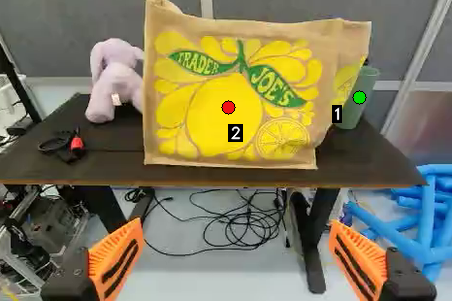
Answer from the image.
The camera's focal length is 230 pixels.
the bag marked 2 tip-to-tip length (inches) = 18
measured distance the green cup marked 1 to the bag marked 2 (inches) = 16
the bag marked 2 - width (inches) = 12
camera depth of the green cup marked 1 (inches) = 26
